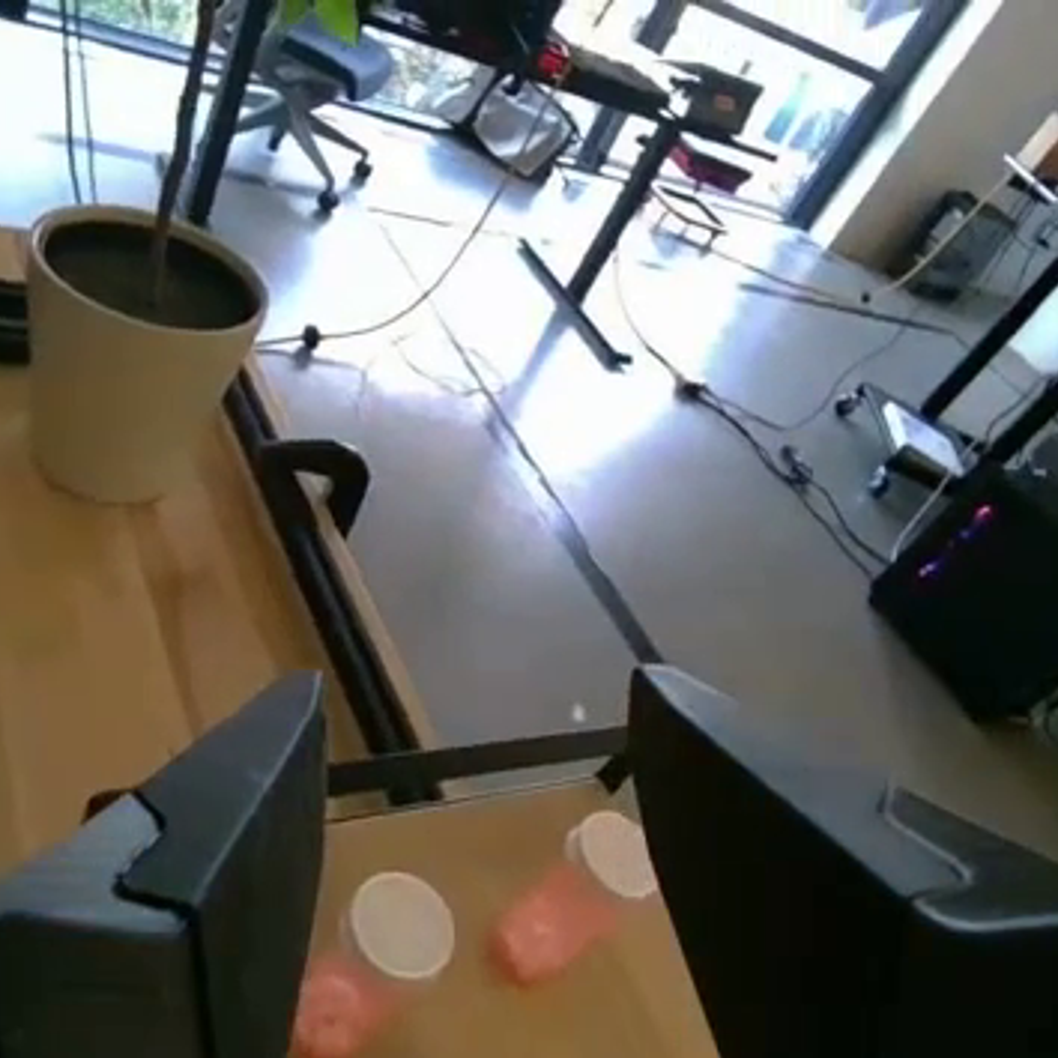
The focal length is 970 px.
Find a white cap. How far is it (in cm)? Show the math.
Position in the image: (398, 922)
Opposite edges: (400, 874), (400, 978)
Size in the image = 978 - 874 = 104 px
Actual size ≈ 2.4 cm
Distance = focal length × actual size / size in the image = 970 × 2.4 / 104 = 22.4 cm
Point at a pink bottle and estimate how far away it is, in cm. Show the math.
Position in the image: (572, 907)
Opposite edges: (548, 874), (603, 937)
Size in the image = √((603 - 548)² + (937 - 874)²) = 84 px
Actual size ≈ 2.3 cm
Distance = focal length × actual size / size in the image = 970 × 2.3 / 84 = 26.6 cm
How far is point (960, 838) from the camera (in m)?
0.068
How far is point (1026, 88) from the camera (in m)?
4.832
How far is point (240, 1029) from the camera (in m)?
0.067
